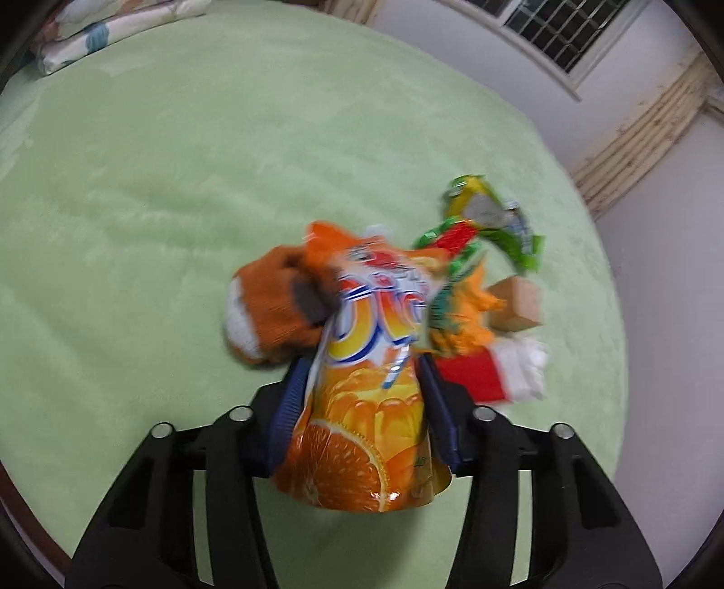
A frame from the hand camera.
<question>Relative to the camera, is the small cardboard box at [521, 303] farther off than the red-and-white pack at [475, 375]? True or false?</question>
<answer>True</answer>
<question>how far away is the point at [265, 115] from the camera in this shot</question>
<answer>23.6 cm</answer>
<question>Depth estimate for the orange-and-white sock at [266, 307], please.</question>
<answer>11.6 cm</answer>
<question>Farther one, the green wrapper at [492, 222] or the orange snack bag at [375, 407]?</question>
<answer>The green wrapper</answer>
